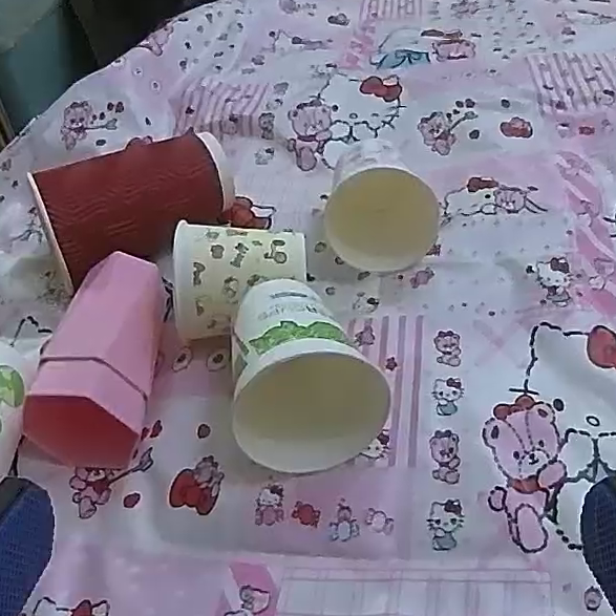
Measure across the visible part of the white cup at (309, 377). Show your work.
Physical size: about 6.6 cm
Edges: (235, 377), (386, 377)
Size in the image = 386 - 235 = 151 px
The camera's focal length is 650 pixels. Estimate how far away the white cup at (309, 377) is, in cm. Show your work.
Distance = focal length * physical size / size in the image = 650 * 6.6 / 151 = 28.4 cm
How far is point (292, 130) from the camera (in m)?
0.537
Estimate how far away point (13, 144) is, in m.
0.543
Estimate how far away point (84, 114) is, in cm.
54.6
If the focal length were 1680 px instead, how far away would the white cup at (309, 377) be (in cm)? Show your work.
Distance = focal length * physical size / size in the image = 1680 * 6.6 / 151 = 73.4 cm
